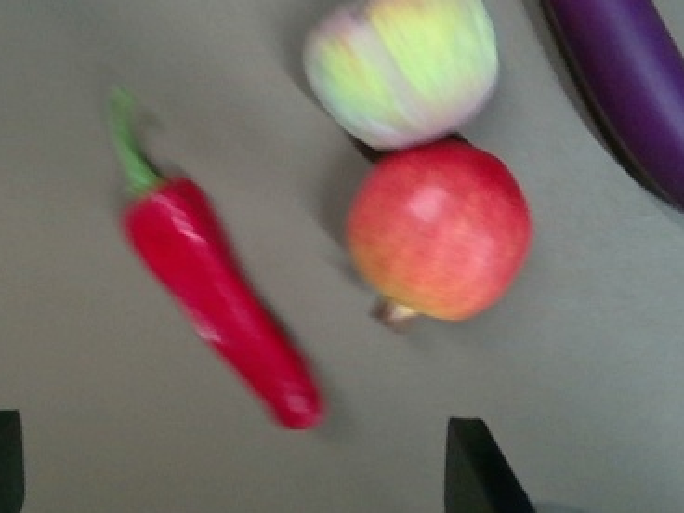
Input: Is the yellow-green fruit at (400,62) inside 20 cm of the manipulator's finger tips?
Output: yes
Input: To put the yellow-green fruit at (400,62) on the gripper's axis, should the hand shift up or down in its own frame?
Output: up
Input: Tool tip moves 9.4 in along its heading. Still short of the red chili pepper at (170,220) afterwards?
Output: no
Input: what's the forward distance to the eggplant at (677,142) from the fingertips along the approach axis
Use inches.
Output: roughly 6.0 in
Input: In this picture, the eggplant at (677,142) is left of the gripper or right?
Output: right
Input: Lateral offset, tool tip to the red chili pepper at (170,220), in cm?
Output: 4.2 cm left
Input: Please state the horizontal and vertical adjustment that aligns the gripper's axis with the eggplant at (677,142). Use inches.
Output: 7.2 in right, 2.7 in up
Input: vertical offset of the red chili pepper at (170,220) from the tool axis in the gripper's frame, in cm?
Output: 3.1 cm up
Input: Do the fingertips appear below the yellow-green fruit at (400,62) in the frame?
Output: yes
